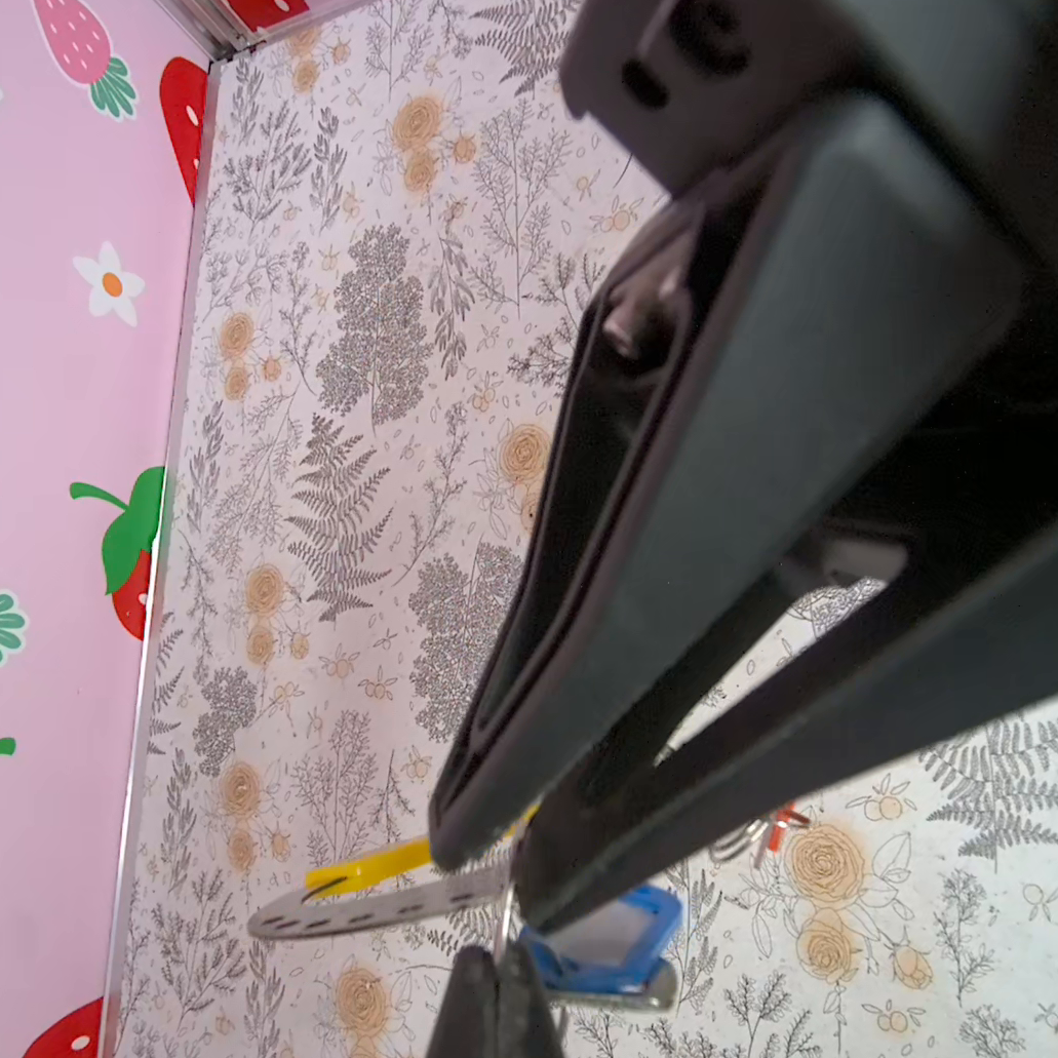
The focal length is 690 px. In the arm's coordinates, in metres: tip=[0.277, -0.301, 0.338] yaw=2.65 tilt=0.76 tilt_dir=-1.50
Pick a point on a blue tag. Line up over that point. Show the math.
Blue tag: at (613, 936)
Going straight down, the gripper lands at: (759, 772)
Error right in the image ≈ 0.006 m (measured parallel to the ground, though from here the point appears left of the landing spot)
Error up in the image ≈ -0.003 m
Image right, in the arm's axes = (cos(yaw), sin(yaw)) = (cos(2.65), sin(2.65)) = (-0.882, 0.472)
Image up, in the arm's axes = (-sin(yaw), cos(yaw)) = (-0.472, -0.882)
Move = error right × image right + error up × image up = 0.006 × (-0.882, 0.472) + (-0.003) × (-0.472, -0.882) = (-0.004, 0.005) m
Goal = tip + move = (0.277, -0.301) + (-0.004, 0.005) = (0.273, -0.296) m
Length of the move = √((-0.004)² + 0.005²) = 0.006 m
Lined up before moving (within 0.02 m)? 0.006 < 0.02, so yes
